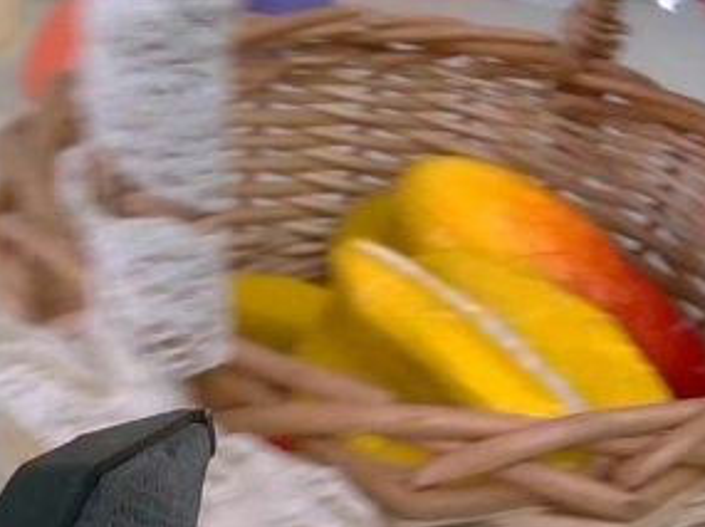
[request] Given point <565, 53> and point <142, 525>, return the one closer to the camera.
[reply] Point <142, 525> sits closer.
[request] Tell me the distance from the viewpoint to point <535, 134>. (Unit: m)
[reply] About 0.307 m from the camera.
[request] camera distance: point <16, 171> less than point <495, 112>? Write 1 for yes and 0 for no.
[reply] 1
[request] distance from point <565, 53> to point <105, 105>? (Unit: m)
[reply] Around 0.189 m, point to point.
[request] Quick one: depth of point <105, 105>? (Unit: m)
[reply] That's 0.131 m.
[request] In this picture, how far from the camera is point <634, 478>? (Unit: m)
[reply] Somewhere near 0.147 m.
